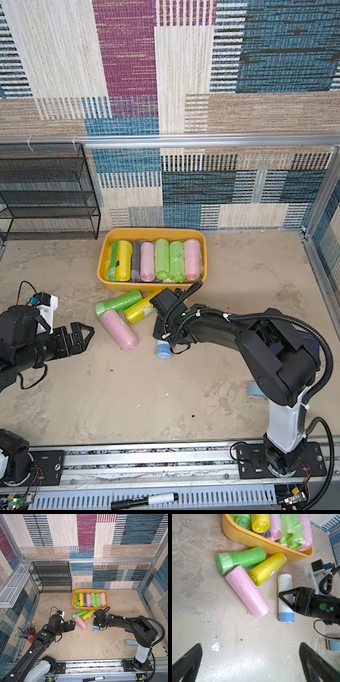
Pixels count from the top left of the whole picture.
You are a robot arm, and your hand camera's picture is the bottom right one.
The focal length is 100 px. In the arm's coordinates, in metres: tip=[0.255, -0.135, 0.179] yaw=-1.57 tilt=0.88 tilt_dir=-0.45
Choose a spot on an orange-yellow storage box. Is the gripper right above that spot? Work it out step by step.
Orange-yellow storage box: pixel (246, 537)
Going straight down, the gripper lands at: (219, 633)
Offset right in the picture ≈ 0.040 m
Offset up in the picture ≈ 0.228 m
Picture right, in the arm's axes = (cos(yaw), sin(yaw)) = (cos(-1.57), sin(-1.57)) = (0.001, -1.000)
Picture up, in the arm's axes = (-sin(yaw), cos(yaw)) = (1.000, 0.001)
Move = offset right × picture right + offset up × picture up = 0.040 × (0.001, -1.000) + 0.228 × (1.000, 0.001) = (0.228, -0.040) m
New position = tip + move = (0.255, -0.135) + (0.228, -0.040) = (0.483, -0.175) m
Distance to move = √(0.228² + (-0.040)²) = 0.231 m
Lined up (within 0.02 m)? 0.231 ≥ 0.02, so no
